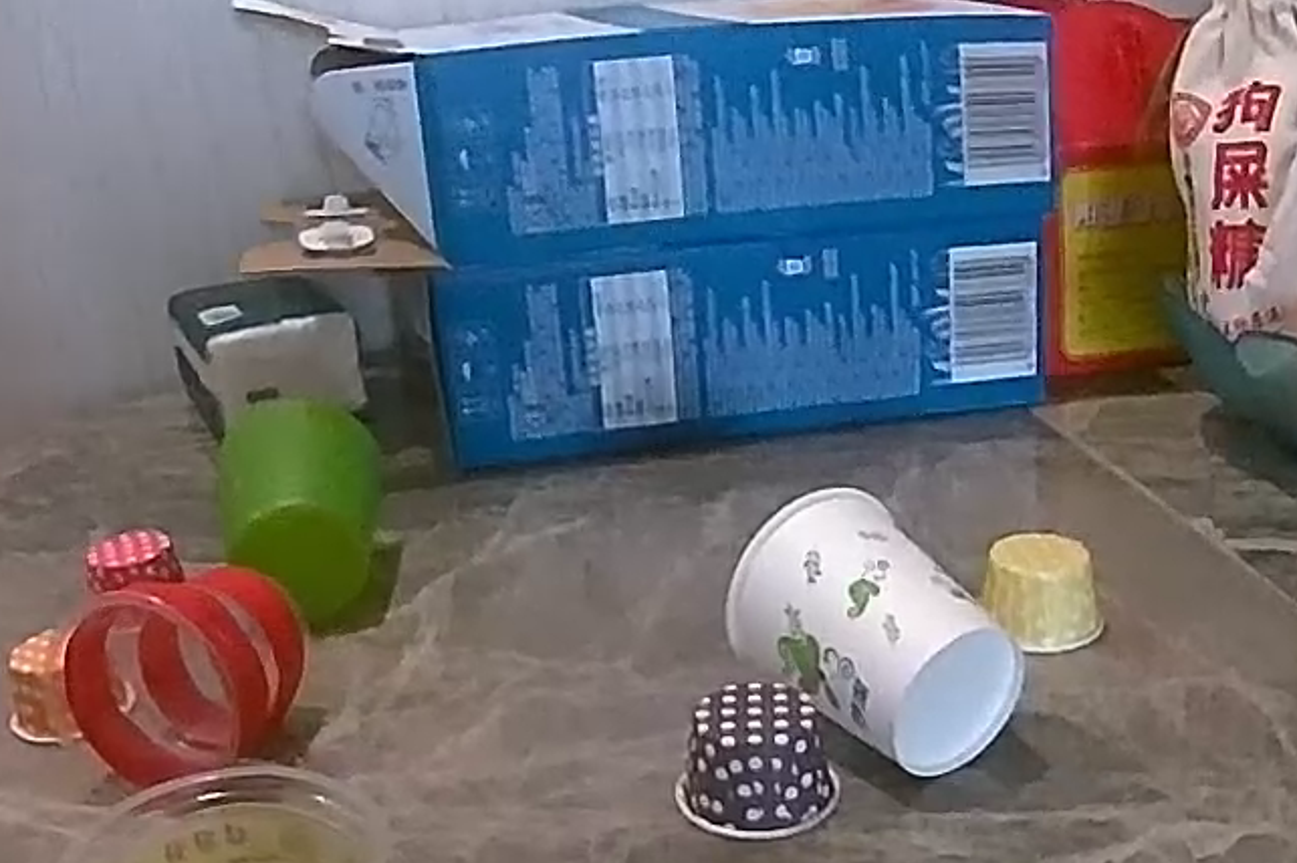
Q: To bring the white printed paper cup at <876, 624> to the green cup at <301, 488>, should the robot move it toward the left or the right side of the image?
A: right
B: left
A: B
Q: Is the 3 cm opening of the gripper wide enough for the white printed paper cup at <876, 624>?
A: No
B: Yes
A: A
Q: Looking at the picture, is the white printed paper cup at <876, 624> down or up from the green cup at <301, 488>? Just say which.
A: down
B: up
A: A
